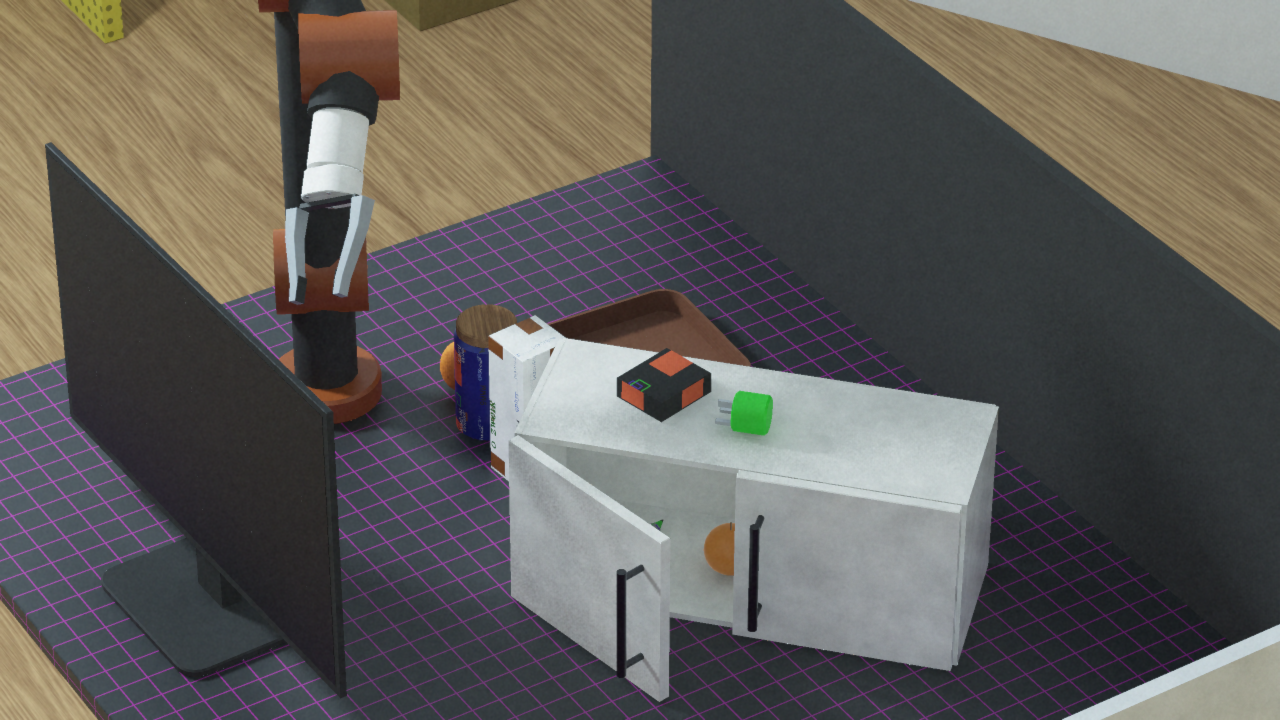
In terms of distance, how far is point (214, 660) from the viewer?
4.585m

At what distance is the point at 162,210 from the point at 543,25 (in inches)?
34.55

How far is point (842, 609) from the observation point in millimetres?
4576

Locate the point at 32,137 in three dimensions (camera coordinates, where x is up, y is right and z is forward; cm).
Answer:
(38.6, -105.3, 719.9)

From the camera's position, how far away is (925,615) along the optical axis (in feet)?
14.931

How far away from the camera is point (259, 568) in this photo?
449.9cm

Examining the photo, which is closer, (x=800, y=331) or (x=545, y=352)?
(x=545, y=352)

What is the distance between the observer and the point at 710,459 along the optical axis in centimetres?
453.4

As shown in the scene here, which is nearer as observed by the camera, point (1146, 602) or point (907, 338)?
point (1146, 602)

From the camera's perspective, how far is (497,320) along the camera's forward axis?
487.2 cm

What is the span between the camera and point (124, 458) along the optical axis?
473.3 cm

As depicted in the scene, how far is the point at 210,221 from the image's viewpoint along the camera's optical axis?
6.988 m

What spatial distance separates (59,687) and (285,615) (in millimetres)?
1600

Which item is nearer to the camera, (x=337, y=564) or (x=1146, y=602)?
(x=337, y=564)

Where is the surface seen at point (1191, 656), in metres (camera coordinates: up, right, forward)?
(-0.329, 0.613, 4.614)

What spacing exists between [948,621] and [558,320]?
76.4cm

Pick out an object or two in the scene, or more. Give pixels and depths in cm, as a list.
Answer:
- plug [747,412]: 454.5 cm

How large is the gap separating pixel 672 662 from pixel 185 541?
1.943ft
